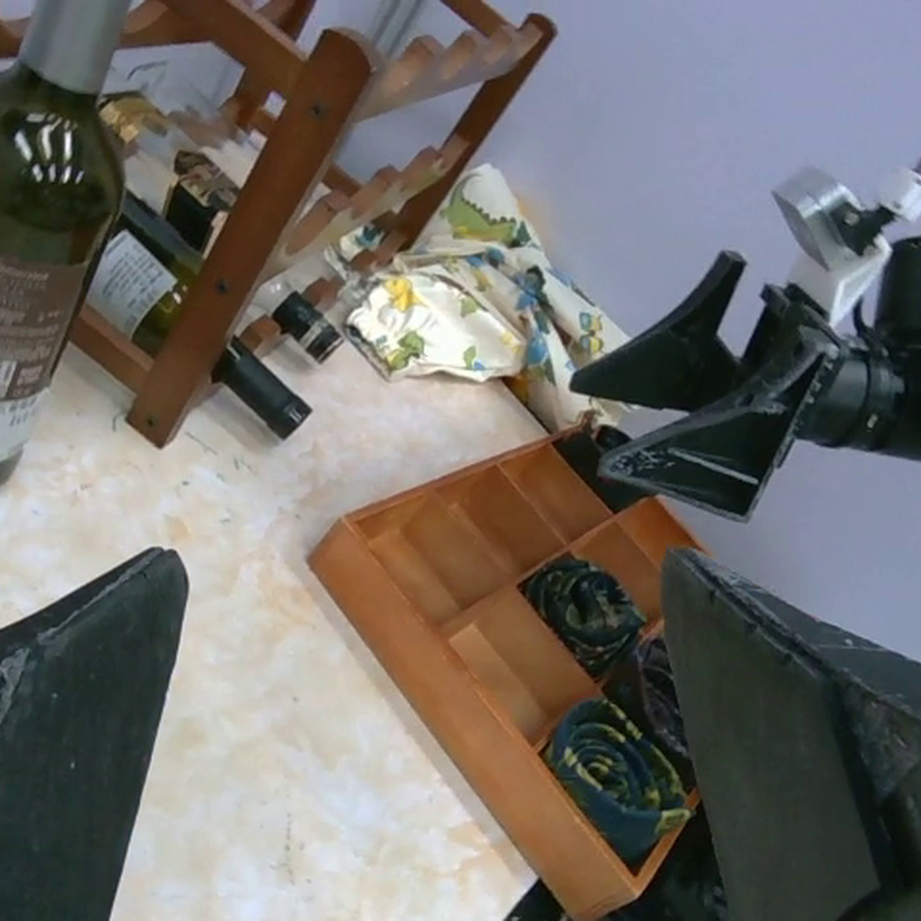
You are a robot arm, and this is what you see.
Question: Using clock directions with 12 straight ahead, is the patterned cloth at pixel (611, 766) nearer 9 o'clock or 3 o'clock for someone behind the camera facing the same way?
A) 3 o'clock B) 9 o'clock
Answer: A)

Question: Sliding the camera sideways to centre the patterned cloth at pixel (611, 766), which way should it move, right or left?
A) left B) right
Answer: B)

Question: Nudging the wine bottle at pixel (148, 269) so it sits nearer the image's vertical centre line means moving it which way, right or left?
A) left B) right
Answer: B)

